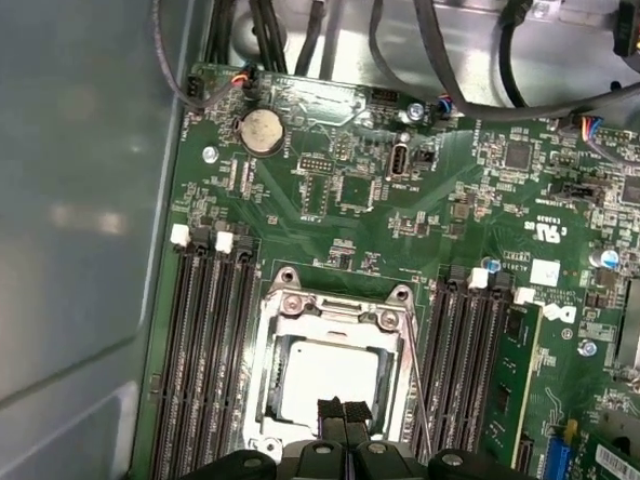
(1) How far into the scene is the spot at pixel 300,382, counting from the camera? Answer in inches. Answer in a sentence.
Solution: In camera coordinates, the spot at pixel 300,382 has a depth of 7.8 in.
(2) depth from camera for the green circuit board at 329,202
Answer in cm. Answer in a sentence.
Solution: From where the picture was taken, the green circuit board at 329,202 is about 20.6 cm away.
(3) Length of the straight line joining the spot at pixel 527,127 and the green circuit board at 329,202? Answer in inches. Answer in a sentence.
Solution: Going straight from the spot at pixel 527,127 to the green circuit board at 329,202 covers 4.0 in.
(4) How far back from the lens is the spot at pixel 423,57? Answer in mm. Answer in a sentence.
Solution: Relative to the camera, the spot at pixel 423,57 sits at a depth of 219 mm.
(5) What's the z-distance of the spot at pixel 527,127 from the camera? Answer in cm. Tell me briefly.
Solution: The spot at pixel 527,127 sits 20.5 cm from the camera.
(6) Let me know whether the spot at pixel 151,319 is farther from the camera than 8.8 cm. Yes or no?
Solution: Yes.
